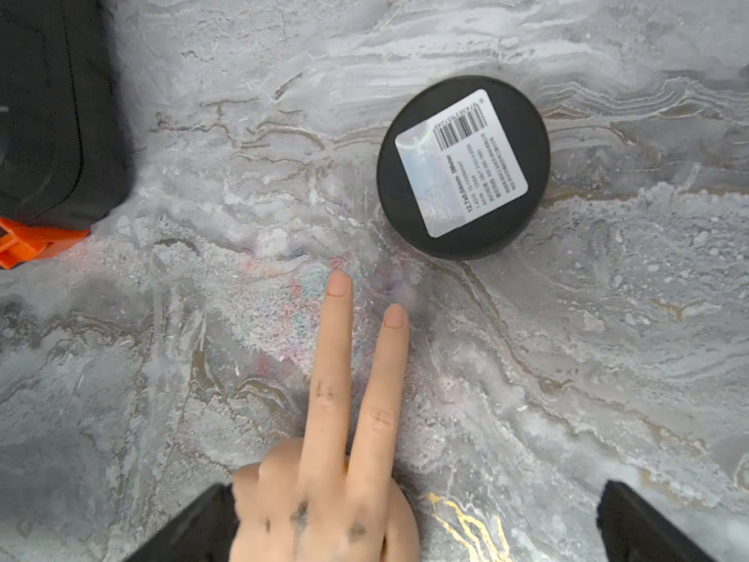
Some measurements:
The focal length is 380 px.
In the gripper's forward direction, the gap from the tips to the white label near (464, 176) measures 122 millimetres.
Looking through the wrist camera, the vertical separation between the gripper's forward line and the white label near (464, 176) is 53 millimetres up.
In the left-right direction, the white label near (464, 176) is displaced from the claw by 20 millimetres to the right.
